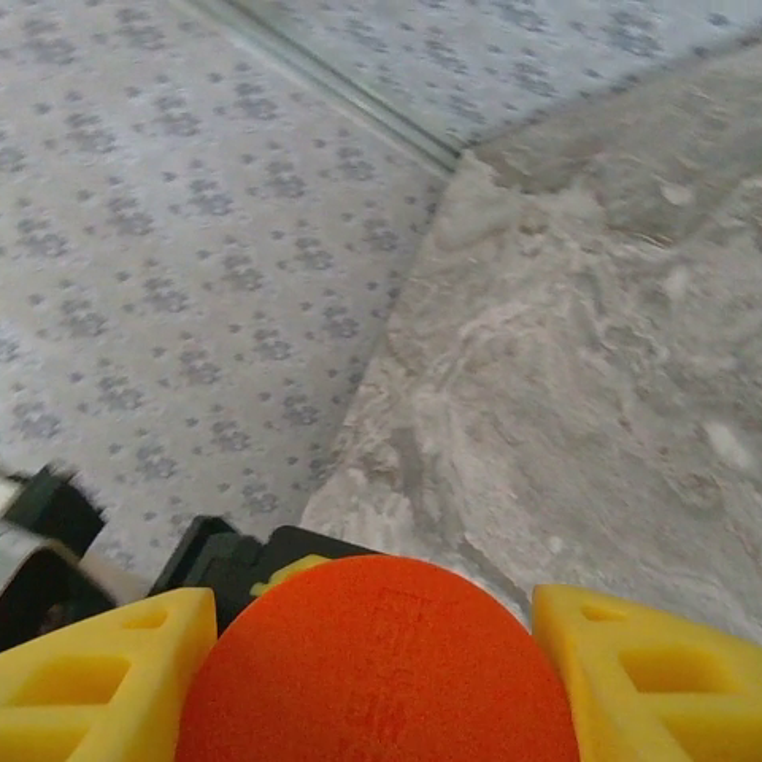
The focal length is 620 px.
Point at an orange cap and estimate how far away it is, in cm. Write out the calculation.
Location: (375, 658)
Edges: (208, 658), (546, 658)
Apparent size = 546 - 208 = 338 px
True size ≈ 4.5 cm
Distance from the camera = focal length · true size / apparent size = 620 · 4.5 / 338 = 8.3 cm
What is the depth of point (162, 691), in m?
0.068
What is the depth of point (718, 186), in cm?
36.9
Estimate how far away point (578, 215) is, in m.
0.475
